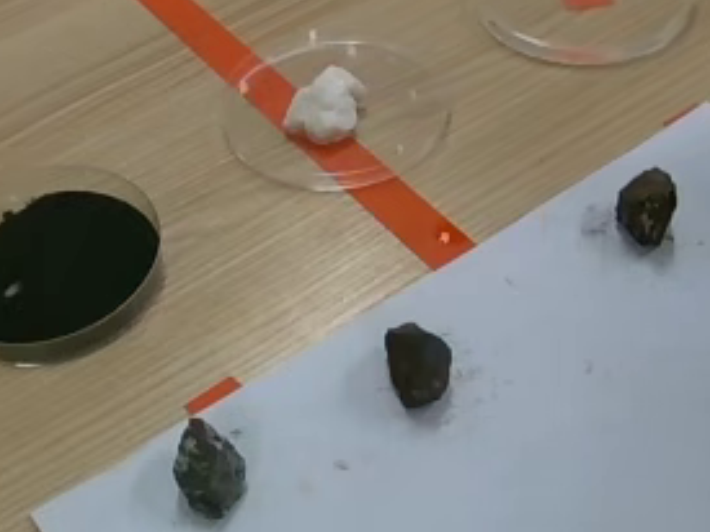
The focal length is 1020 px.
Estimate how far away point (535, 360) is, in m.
0.333
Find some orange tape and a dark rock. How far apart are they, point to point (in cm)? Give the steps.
Orange tape: pixel (396, 205), depth ≈ 38.2 cm
Dark rock: pixel (419, 360), depth ≈ 31.8 cm
Difference in the image plane ≈ 5.8 cm
Depth difference = 38.2 − 31.8 = 6.4 cm
Total distance = √(difference in the image plane² + depth difference²) = √(5.8² + 6.4²) = 8.6 cm
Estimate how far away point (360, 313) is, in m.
0.353
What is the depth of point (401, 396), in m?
0.323
